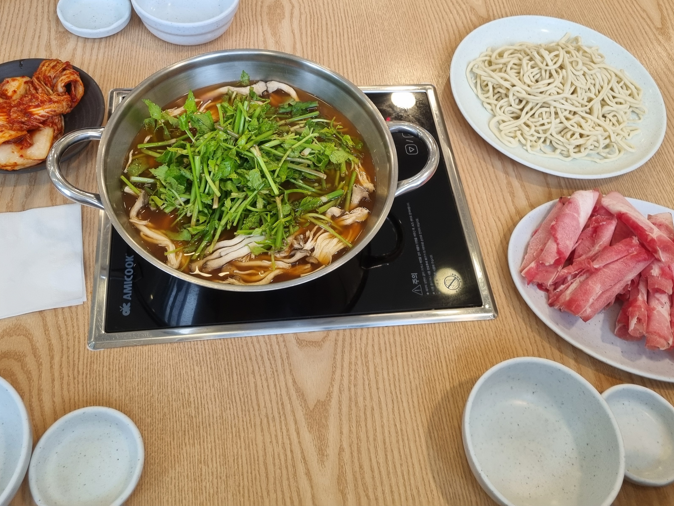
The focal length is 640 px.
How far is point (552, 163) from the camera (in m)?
0.829
